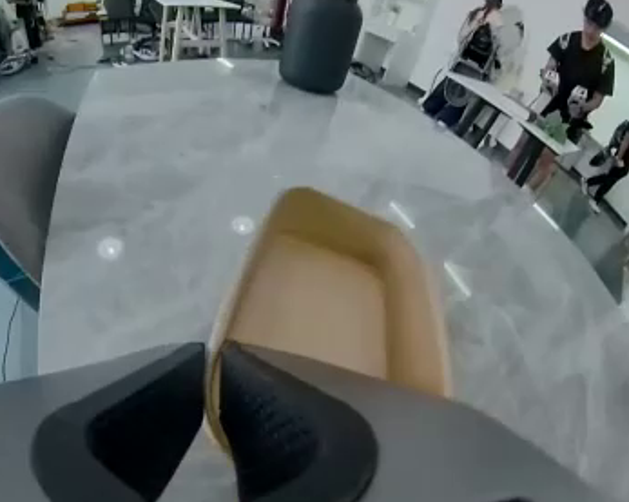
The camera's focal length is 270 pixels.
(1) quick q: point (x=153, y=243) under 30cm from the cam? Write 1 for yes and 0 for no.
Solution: 1
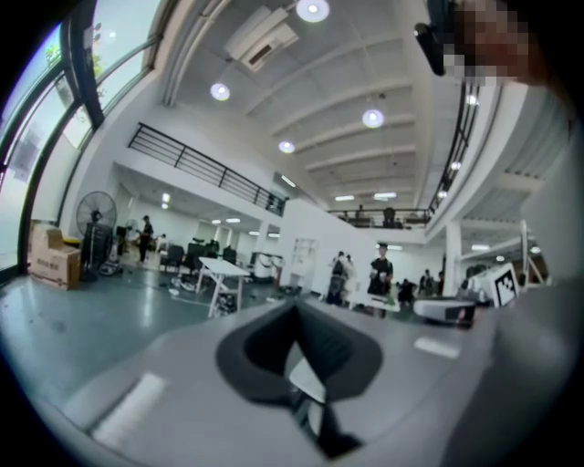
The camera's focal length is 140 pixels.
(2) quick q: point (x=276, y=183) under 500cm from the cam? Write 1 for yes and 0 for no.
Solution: 0
